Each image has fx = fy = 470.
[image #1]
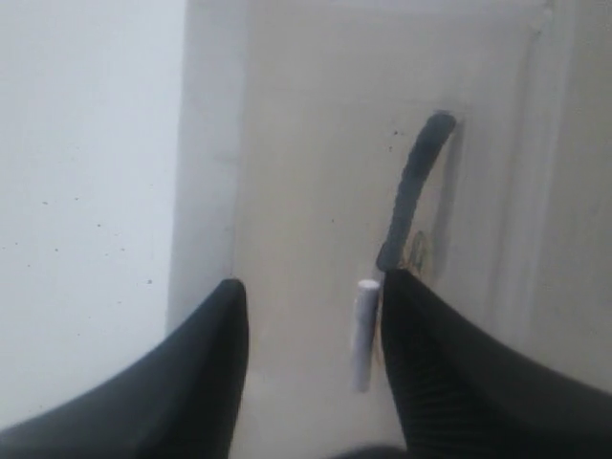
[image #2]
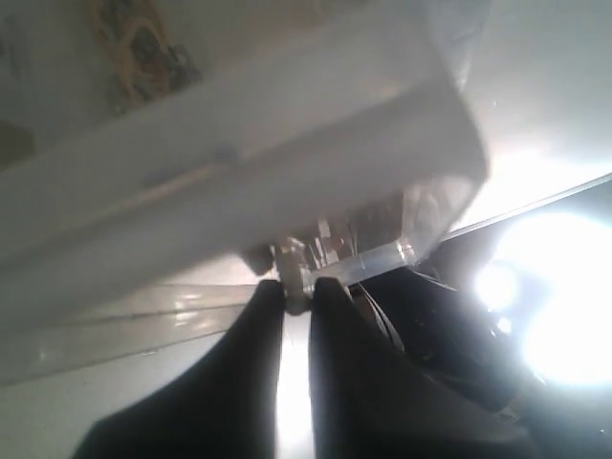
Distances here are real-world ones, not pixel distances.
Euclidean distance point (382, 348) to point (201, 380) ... 1.3 inches
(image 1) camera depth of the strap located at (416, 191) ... 5.1 inches
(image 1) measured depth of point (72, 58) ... 13.7 inches
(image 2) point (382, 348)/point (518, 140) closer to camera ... point (382, 348)
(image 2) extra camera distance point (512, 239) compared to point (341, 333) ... 106.8 inches
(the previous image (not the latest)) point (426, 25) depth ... 4.9 inches
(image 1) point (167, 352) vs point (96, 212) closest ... point (167, 352)
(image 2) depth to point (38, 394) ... 10.5 inches
